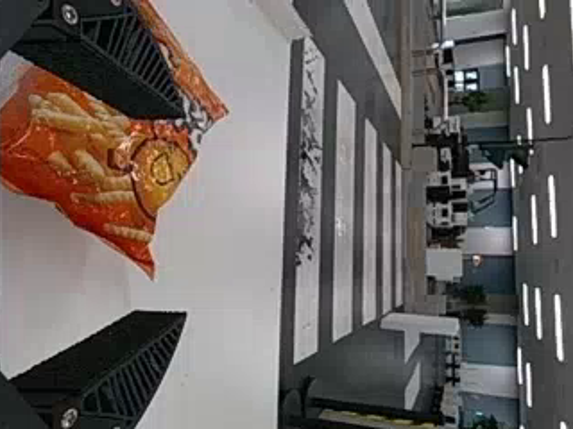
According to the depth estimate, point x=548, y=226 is 767 cm from the camera.
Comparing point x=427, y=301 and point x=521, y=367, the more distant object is point x=521, y=367.
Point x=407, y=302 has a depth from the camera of 642 cm.
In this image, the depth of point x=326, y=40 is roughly 313 cm.
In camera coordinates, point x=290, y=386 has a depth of 240 cm.
